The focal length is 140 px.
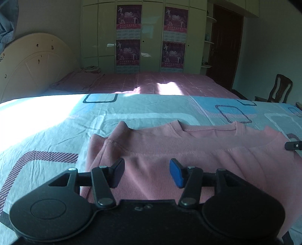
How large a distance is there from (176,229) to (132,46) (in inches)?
95.02

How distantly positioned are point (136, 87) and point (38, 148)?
43.49 inches

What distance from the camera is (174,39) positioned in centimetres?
197.4

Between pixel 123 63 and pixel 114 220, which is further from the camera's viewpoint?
pixel 123 63

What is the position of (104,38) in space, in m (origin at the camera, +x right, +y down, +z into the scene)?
(-0.704, -1.471, 1.876)

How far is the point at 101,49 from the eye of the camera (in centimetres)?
198.6

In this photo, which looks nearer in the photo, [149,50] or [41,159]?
[41,159]

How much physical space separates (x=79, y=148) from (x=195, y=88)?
4.114 ft

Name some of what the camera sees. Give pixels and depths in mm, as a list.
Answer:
- patterned bedsheet (56,128): 285 mm

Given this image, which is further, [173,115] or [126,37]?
[126,37]

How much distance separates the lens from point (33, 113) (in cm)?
33.3

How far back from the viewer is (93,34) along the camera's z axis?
1.81 meters

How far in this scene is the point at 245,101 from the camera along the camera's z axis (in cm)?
48.5

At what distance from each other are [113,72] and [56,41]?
47.65 inches

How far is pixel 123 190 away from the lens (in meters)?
0.18

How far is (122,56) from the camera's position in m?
2.10

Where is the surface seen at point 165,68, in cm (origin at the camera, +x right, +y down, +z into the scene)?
(30.7, -103.1, 225.8)

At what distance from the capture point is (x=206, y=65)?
7.976ft
